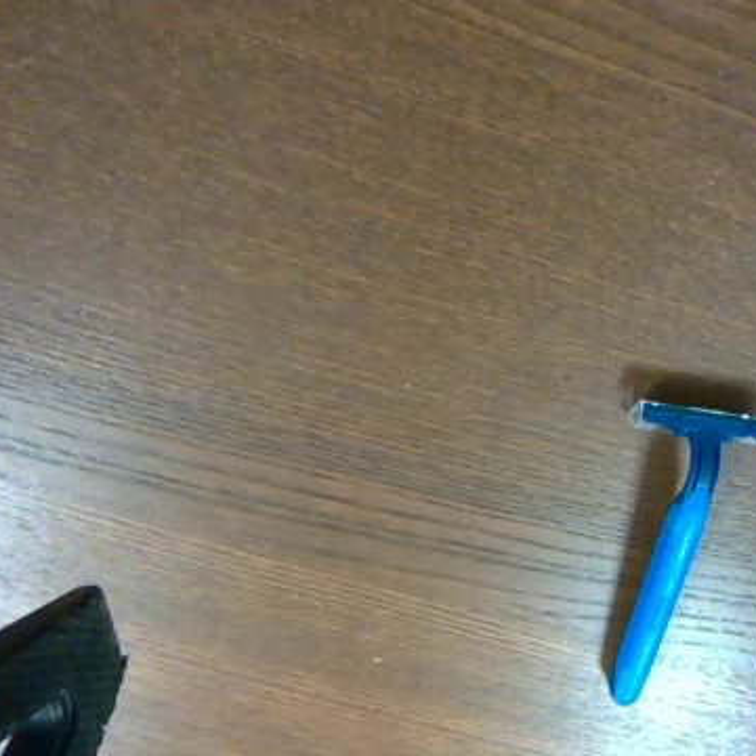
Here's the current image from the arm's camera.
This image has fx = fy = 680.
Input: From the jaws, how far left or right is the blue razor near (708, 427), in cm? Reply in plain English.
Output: Lining my fingers up with the blue razor near (708, 427) takes a sideways move of 7.8 centimeters to the right.
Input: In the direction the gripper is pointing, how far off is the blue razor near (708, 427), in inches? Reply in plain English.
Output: Projected onto the approach axis, the distance from the fingertips to the blue razor near (708, 427) comes to 4.2 inches.
